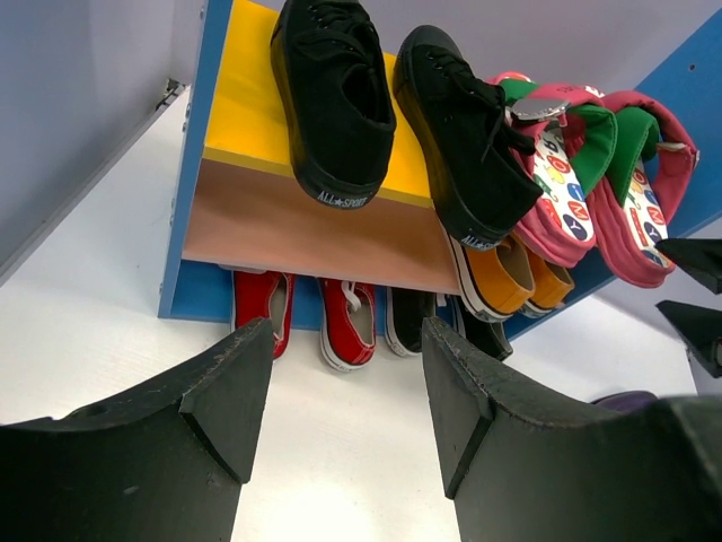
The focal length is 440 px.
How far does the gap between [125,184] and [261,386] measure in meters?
0.54

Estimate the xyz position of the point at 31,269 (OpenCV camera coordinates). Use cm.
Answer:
(-35.5, -0.9, 46.5)

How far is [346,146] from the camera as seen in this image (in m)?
0.27

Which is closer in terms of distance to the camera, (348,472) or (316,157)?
(316,157)

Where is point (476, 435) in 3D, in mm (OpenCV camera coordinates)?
(20, 28, 78)

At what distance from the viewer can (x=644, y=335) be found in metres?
0.89

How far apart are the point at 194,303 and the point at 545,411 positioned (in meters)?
0.50

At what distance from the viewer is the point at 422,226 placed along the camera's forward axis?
1.810 feet

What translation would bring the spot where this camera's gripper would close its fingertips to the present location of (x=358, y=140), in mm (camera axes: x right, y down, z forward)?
(2, -99, 118)

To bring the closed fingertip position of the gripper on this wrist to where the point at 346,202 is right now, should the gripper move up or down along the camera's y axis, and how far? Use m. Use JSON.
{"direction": "up", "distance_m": 0.068}

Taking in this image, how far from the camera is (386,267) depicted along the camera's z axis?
492mm

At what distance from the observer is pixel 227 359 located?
0.10 m

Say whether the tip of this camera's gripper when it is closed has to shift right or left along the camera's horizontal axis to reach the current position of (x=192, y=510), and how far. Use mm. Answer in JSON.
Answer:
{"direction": "left", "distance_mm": 26}

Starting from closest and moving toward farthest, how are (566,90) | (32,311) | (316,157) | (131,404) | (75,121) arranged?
(131,404) < (316,157) < (566,90) < (32,311) < (75,121)

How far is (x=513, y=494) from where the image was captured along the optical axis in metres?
0.06

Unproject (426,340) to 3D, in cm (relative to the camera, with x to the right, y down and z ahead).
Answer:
(1.9, 1.9, 13.6)

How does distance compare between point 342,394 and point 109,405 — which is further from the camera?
point 342,394

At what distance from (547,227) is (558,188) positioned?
60mm

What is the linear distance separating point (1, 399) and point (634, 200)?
0.63 meters

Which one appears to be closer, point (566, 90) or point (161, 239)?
point (566, 90)

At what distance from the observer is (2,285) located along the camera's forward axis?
44.8cm

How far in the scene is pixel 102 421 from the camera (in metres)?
0.07

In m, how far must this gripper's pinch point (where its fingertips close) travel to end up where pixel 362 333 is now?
0.37

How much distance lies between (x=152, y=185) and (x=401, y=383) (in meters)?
0.42

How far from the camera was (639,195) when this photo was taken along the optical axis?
0.45m

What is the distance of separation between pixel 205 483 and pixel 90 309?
465 mm

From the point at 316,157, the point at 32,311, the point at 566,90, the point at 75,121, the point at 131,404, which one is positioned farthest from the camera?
the point at 75,121
